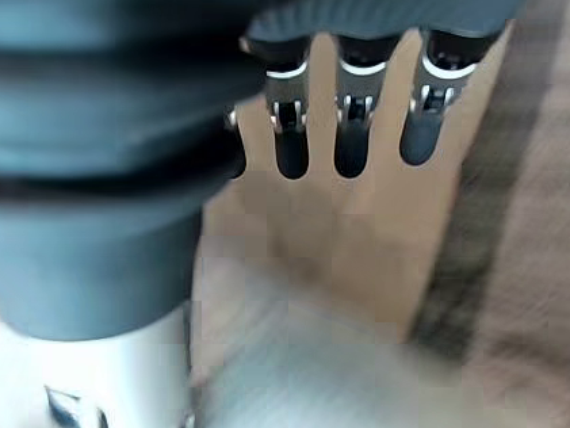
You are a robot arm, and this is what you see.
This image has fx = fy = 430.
estimated depth of the point at (67, 298)	6 cm.
the point at (65, 348) depth	6 cm.
the point at (73, 314) z-depth	6 cm.
camera range to the point at (119, 362)	7 cm.
